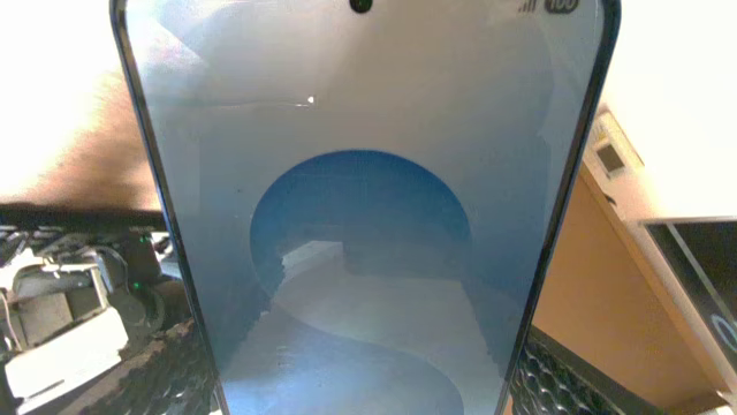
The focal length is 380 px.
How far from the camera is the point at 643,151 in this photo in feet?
2.156

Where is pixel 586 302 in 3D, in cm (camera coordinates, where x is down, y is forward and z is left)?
(21.9, 86.1, -50.5)

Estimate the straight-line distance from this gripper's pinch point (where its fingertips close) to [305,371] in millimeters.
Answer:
16

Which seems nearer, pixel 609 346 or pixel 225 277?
pixel 225 277

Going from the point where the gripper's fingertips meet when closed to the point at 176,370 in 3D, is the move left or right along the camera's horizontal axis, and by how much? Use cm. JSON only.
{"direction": "left", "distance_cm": 4.1}

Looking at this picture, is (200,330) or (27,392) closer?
(200,330)

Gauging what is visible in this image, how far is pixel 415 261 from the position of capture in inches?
3.07

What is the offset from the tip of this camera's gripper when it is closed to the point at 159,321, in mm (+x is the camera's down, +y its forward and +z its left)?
(106, 363, 258)

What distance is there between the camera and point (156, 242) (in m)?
0.540

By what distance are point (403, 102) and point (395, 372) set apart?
65mm

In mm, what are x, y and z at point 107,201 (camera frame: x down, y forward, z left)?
(-8, 438, 309)

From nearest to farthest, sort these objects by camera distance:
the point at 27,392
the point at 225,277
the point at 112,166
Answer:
the point at 225,277 → the point at 112,166 → the point at 27,392

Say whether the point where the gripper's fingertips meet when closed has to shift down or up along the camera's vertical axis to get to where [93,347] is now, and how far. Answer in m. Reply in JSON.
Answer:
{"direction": "down", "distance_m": 0.139}

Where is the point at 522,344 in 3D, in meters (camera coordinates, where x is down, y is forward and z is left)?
(0.030, 0.082, -0.034)

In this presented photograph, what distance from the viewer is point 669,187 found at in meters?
0.640

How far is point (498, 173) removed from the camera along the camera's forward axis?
0.069 m

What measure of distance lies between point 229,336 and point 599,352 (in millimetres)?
987

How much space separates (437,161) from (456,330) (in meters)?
0.041

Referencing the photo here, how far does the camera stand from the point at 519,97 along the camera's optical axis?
0.209 feet

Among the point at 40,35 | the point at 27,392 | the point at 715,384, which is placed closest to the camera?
the point at 40,35

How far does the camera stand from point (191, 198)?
0.236ft

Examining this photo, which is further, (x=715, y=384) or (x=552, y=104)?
(x=715, y=384)

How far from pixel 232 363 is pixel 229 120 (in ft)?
0.195

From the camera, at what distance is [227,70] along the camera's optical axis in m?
0.062

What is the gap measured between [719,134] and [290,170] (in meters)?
0.631

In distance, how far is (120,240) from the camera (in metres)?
0.490
